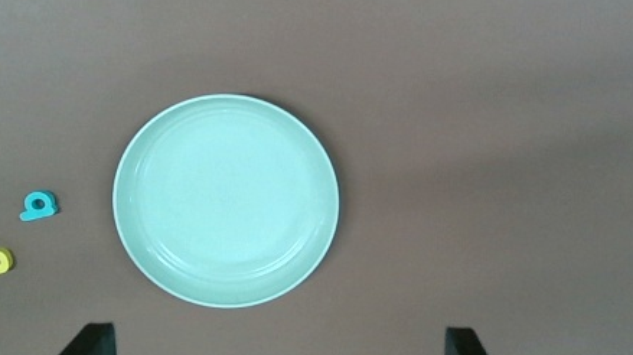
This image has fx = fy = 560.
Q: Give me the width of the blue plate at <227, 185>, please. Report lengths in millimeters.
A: 198 mm
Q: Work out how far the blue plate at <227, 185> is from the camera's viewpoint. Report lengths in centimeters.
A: 51.3 cm
